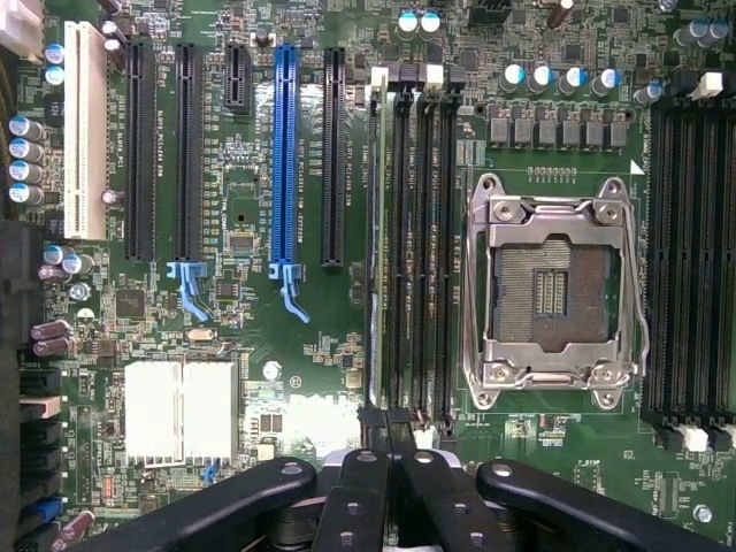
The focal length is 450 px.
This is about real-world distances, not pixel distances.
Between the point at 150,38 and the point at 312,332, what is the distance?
145 mm

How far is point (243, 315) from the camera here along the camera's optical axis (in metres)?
0.197

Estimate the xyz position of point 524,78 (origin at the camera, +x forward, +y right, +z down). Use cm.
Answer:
(19.7, 6.9, -8.9)

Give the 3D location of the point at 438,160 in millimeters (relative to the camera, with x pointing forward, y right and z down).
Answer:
(196, 31, -52)

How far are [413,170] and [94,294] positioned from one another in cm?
14.8

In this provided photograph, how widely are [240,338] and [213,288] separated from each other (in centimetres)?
2.5

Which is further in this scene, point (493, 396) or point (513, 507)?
point (493, 396)

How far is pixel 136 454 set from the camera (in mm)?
187

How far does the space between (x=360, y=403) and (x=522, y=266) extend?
93 mm

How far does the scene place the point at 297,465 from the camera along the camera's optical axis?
10.3 cm

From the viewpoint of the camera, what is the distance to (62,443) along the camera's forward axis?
0.195 m

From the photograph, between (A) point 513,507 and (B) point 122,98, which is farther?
(B) point 122,98

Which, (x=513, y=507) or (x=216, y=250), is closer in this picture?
(x=513, y=507)

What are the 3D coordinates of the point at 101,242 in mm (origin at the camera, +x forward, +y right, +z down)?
(194, -115, -17)

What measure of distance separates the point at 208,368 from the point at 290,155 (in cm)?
9.6

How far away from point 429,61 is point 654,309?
0.148 m

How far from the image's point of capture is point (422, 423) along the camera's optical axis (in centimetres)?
19.4

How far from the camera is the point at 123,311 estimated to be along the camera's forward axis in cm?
19.5

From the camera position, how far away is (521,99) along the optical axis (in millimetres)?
198

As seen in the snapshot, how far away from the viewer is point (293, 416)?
0.651 feet

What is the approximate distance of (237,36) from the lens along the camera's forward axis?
194 millimetres
